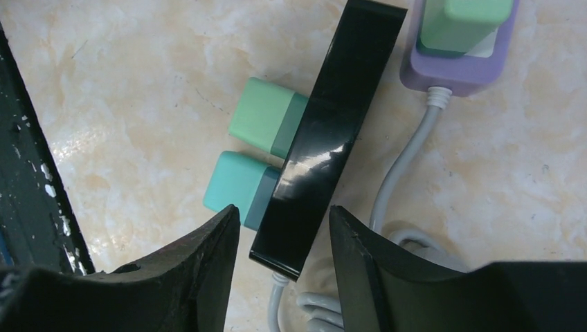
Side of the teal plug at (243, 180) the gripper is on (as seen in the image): right
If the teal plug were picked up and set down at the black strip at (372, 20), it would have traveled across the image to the right.
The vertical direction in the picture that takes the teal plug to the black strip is up.
